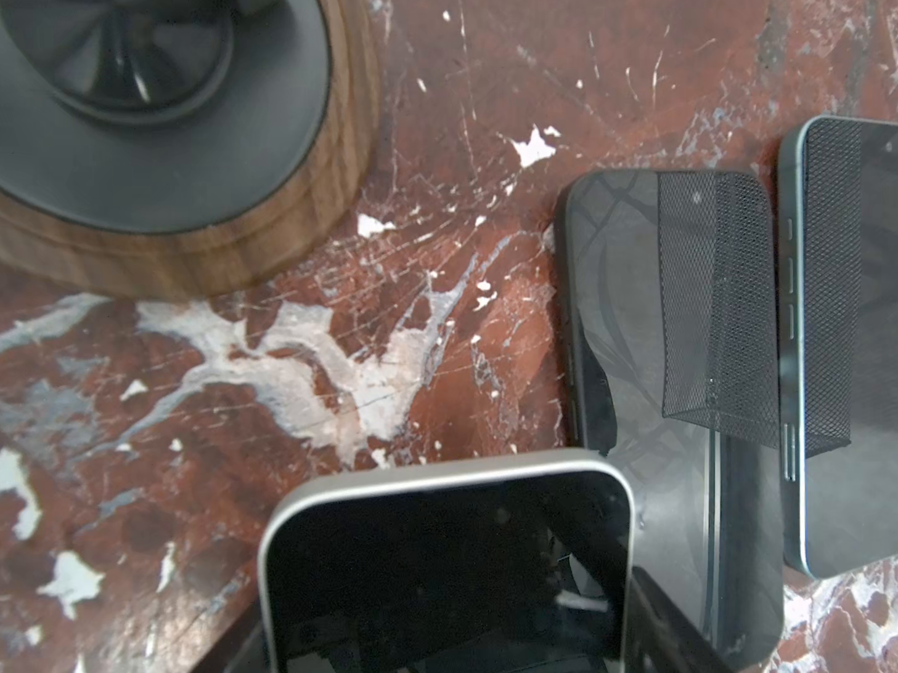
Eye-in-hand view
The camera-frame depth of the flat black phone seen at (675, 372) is 12.2 centimeters.
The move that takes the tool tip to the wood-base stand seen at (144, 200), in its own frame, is 6.1 centimeters left, 7.7 centimeters up and 2.3 centimeters forward.
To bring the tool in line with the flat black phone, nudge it right.
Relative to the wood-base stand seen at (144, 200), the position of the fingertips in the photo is lower.
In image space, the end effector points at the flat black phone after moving up.
